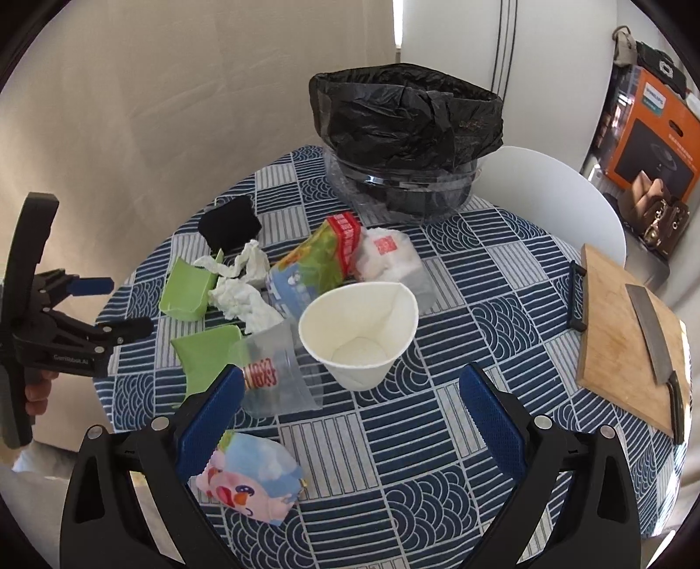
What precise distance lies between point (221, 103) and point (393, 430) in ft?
2.32

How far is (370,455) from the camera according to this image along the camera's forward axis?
199 mm

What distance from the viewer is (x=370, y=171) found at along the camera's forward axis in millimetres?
279

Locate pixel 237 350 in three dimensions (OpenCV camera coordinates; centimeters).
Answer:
(-8.4, 4.5, 18.8)

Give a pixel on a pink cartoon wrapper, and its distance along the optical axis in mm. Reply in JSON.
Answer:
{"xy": [250, 477], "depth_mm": 161}

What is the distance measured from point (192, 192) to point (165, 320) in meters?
0.40

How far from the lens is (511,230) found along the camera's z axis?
1.151 ft

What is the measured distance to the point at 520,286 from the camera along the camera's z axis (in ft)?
0.95

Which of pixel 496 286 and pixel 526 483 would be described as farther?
pixel 496 286

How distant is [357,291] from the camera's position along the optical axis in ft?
0.64

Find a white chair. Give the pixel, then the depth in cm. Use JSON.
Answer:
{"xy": [547, 197], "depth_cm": 41.5}

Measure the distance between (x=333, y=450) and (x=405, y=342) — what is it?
12.1 centimetres

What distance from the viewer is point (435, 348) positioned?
254 mm

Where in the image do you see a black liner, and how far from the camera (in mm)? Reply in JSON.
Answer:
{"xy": [407, 131], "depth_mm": 208}

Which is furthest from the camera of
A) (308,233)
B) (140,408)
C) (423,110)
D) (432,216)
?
(308,233)

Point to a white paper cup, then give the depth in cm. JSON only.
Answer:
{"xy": [359, 328], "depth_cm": 22.9}

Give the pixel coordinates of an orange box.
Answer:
[656,136]

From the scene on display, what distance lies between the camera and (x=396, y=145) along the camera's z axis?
22.5 centimetres

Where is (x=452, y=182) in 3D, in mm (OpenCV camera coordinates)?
(117, -123, 272)

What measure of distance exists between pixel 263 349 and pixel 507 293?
0.28 meters

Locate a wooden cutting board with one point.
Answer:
[630, 333]

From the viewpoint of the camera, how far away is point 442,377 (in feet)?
0.78

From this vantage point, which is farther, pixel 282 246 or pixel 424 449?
pixel 282 246
